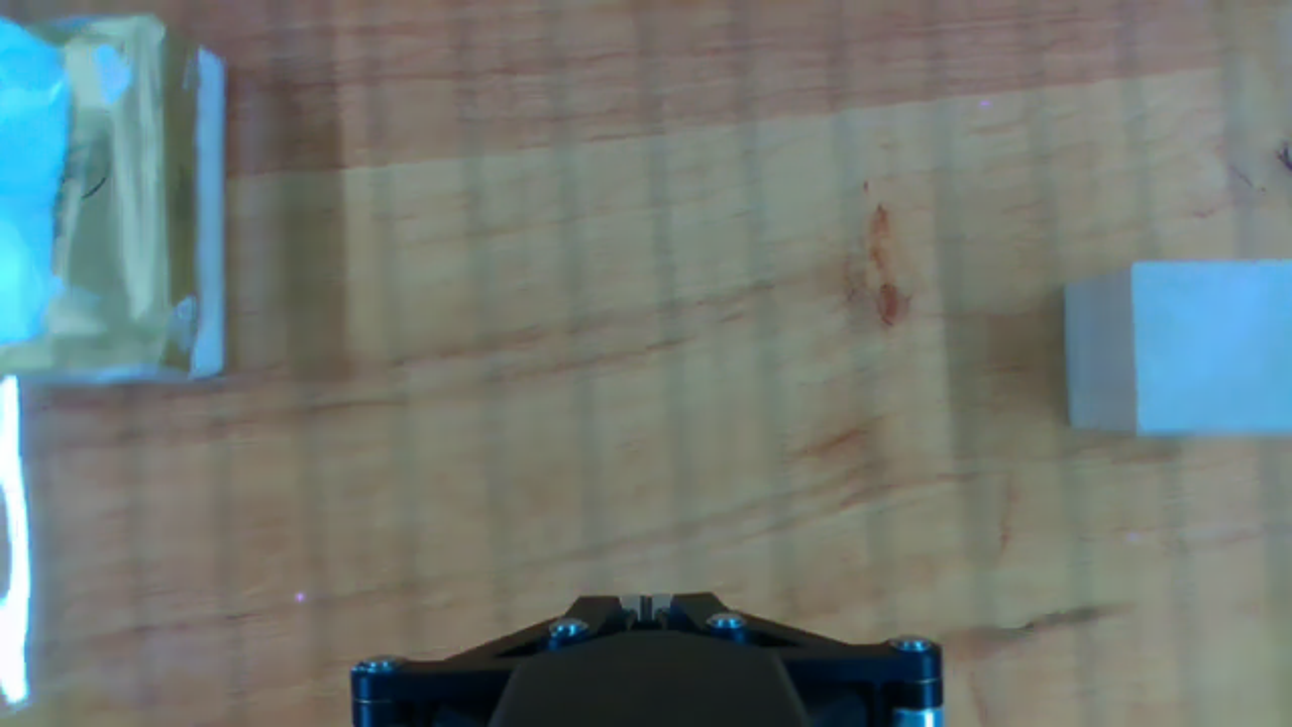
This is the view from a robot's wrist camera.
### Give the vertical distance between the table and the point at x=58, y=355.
2.0 inches.

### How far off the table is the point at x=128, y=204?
2.0 inches.

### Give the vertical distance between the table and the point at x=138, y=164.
2.0 inches.

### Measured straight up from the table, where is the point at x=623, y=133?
0.0 inches.

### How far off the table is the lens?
14.7 inches.

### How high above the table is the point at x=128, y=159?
2.0 inches.

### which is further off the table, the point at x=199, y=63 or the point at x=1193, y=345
The point at x=1193, y=345.

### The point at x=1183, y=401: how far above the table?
2.4 inches.

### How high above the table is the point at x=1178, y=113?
0.0 inches.

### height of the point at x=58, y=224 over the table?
2.2 inches.

